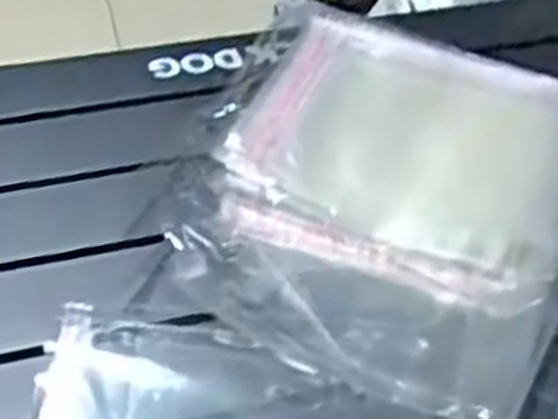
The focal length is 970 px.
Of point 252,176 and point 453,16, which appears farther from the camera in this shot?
point 453,16

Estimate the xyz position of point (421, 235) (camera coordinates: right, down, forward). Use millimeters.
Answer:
(75, 14, 519)

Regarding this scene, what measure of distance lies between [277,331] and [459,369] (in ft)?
0.289

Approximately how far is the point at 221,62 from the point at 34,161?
14.9 cm

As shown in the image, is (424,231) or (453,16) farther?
(453,16)

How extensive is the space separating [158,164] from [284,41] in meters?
0.140

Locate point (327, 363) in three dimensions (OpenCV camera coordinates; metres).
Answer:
(0.023, 0.074, 0.463)

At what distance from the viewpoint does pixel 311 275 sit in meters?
0.501

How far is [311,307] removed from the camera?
0.485 meters

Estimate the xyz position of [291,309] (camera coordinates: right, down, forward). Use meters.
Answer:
(0.006, 0.050, 0.482)

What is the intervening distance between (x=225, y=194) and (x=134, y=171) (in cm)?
6.1

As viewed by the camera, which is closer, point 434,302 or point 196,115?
point 434,302

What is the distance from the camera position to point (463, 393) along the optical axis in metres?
0.457

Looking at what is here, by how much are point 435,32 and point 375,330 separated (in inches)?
10.77

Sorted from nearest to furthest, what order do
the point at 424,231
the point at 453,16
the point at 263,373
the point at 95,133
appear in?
the point at 263,373
the point at 424,231
the point at 95,133
the point at 453,16

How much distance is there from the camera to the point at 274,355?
0.463 m

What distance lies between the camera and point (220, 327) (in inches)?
18.69

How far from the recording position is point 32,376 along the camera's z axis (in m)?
0.443

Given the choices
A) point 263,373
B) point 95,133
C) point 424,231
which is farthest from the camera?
point 95,133

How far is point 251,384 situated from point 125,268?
0.094 metres

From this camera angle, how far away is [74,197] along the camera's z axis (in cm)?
53.5

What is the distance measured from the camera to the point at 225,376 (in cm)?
45.3

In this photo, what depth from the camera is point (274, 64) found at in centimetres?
62.5
